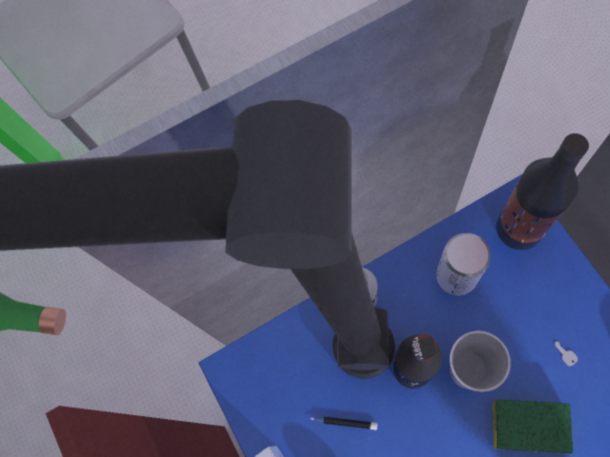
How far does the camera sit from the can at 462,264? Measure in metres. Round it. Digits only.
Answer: 0.87
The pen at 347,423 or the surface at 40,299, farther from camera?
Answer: surface at 40,299
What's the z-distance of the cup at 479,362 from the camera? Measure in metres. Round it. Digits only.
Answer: 0.94
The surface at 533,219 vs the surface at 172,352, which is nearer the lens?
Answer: surface at 533,219
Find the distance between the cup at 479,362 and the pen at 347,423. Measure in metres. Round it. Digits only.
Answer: 0.22
